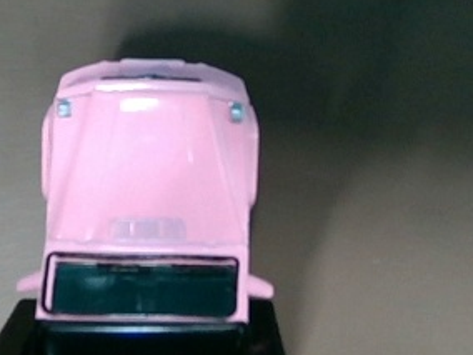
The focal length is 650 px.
Q1. If the pink jeep toy had to be moved to sit on the centre marker, should it go right or left?
A1. right

Q2. If this image were split down the middle into two tiles, which tile would lack the pink jeep toy, left or right?
A2. right

